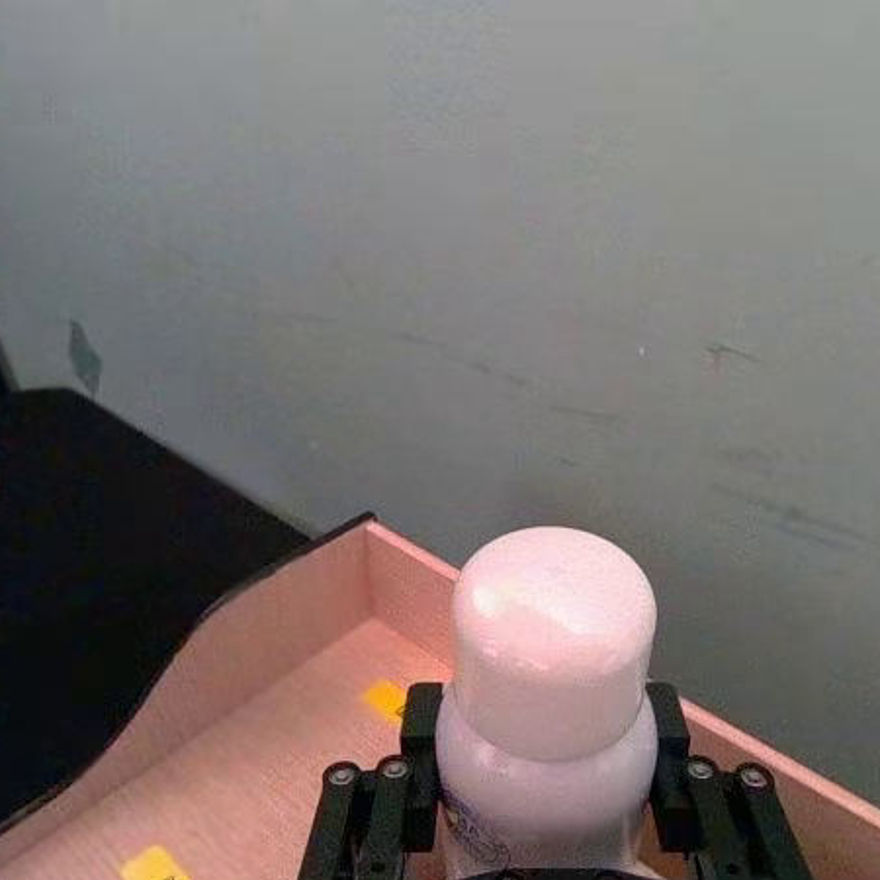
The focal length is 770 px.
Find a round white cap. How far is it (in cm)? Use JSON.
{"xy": [556, 611], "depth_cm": 11.9}
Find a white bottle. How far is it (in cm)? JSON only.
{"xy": [546, 738], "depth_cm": 12.2}
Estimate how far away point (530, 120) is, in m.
0.308
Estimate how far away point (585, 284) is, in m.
0.324
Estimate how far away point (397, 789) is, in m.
0.135
